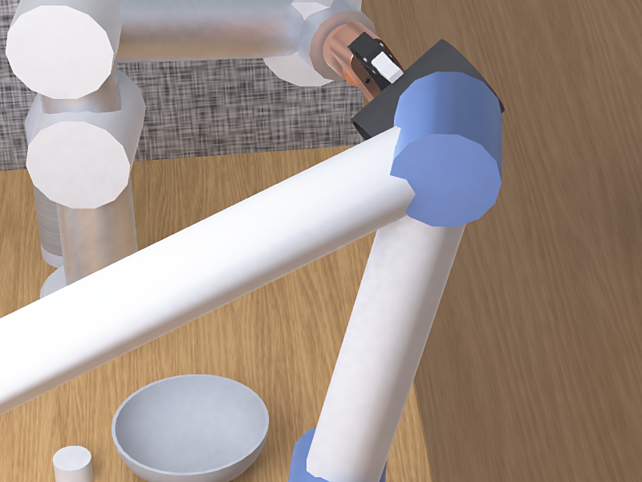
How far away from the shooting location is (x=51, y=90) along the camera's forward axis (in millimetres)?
1776

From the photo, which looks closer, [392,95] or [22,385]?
[22,385]

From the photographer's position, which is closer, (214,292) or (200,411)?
(214,292)

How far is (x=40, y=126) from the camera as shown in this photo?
1.810m

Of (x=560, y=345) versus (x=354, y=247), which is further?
(x=560, y=345)

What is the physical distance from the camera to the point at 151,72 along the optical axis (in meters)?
2.326

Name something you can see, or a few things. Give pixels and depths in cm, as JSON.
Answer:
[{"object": "bowl", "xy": [190, 429], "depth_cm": 182.4}]

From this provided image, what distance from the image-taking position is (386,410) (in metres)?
1.507

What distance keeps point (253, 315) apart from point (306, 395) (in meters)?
0.130

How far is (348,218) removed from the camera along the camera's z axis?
4.514 feet

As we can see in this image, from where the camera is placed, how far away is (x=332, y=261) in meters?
2.033

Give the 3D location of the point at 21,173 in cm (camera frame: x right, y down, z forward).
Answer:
(-30.8, -6.9, 217.9)

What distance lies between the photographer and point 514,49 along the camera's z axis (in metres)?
3.838

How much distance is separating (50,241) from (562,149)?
1676mm

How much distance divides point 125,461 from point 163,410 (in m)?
0.091

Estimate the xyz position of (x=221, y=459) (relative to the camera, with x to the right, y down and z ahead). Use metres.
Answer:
(-0.085, 0.185, 1.793)

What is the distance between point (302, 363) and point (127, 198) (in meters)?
0.216

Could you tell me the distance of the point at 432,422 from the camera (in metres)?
2.979
